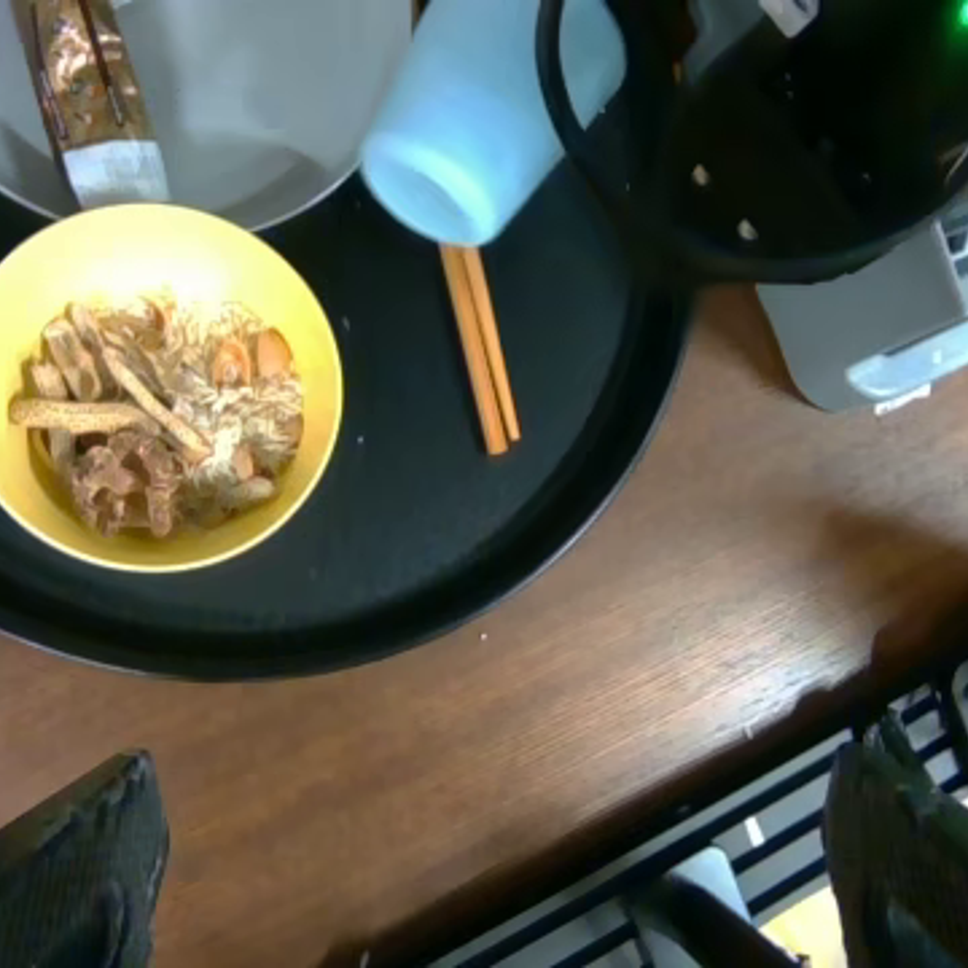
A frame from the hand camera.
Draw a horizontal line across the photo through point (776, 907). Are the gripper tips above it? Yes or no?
Yes
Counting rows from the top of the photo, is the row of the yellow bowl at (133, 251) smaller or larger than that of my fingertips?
Smaller
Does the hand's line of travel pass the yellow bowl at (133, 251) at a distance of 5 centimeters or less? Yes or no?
No
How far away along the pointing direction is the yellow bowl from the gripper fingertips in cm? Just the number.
24
